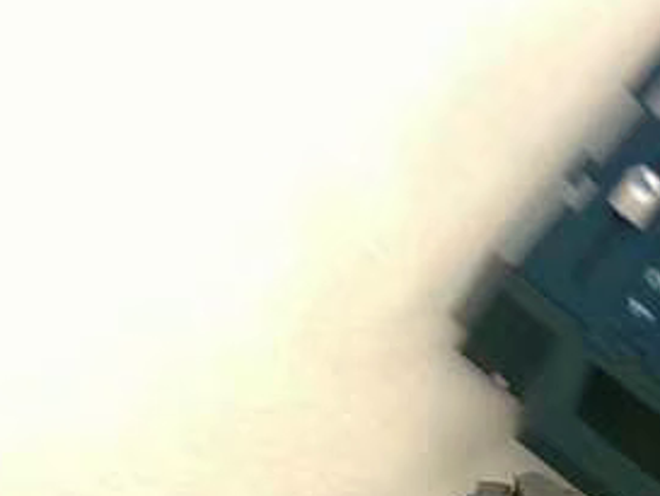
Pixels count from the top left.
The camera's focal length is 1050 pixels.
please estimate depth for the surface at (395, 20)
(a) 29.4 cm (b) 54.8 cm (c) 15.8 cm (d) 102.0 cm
b
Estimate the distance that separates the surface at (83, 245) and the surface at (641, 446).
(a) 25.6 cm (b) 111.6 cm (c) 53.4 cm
a
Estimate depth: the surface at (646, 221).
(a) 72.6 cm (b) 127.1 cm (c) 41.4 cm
c
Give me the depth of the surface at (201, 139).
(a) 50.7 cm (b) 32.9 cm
a
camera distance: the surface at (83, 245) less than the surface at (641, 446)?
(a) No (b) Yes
a
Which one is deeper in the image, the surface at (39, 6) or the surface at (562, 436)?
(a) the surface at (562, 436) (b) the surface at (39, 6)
b
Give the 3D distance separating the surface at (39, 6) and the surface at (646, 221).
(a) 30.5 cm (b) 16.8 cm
a
